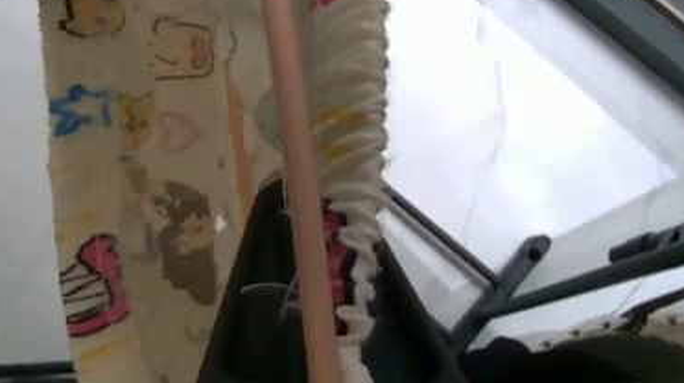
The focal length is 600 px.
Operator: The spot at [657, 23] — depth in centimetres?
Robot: 140
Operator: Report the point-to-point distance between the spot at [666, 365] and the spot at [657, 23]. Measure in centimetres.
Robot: 79
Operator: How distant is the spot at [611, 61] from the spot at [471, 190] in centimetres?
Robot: 45
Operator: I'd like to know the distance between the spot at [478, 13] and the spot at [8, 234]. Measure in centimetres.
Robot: 111
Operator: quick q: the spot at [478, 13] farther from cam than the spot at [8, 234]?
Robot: Yes.
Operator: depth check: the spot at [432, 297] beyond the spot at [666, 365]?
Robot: Yes.
